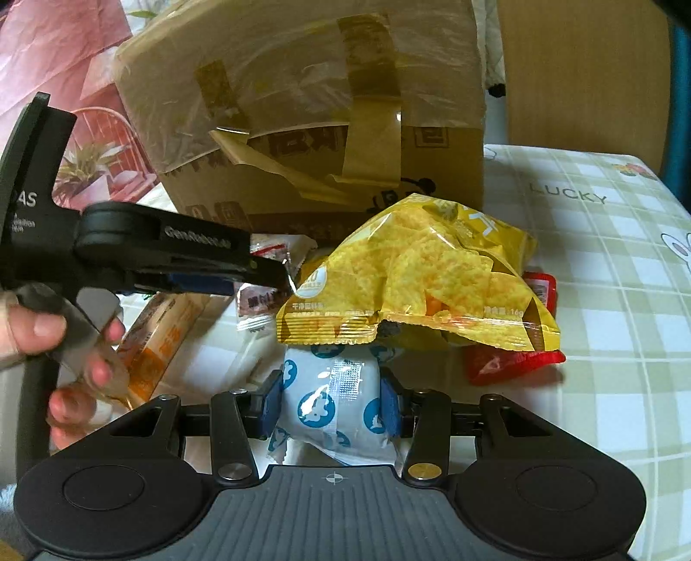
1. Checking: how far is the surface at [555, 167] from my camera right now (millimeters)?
The camera is 286 millimeters from the surface at [555, 167].
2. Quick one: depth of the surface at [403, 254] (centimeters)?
12.5 centimeters from the camera.
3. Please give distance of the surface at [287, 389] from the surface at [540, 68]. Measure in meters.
approx 0.611 meters
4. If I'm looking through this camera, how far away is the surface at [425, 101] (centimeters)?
That's 14.9 centimeters.
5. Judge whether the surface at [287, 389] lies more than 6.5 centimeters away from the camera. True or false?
True
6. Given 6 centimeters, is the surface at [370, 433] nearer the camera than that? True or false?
False
